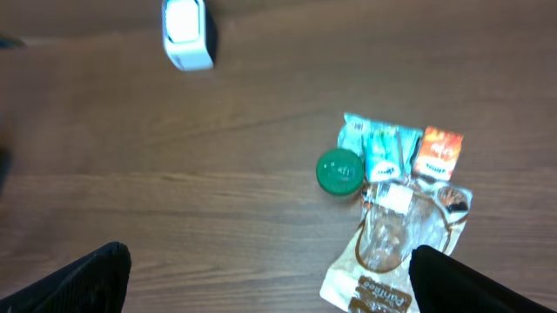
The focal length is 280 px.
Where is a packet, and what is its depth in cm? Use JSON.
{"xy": [416, 209], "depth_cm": 40.5}
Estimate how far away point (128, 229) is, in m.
0.53
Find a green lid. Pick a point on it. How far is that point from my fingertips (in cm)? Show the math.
Where the fingertips would meet: pixel (275, 259), depth ≈ 9.5 cm
Green lid: pixel (339, 170), depth ≈ 38.8 cm
Ahead = object depth - fingertip depth = 38.8 - 9.5 = 29.3 cm
Right of the fingertips ≈ 8.8 cm
Down from the fingertips ≈ -1.4 cm
Straight-line distance = sqrt(ahead^2 + right^2 + down^2) = sqrt(29.3^2 + 8.8^2 + (-1.4)^2) = 30.6 cm
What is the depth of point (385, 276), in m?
0.40
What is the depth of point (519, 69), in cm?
44.8
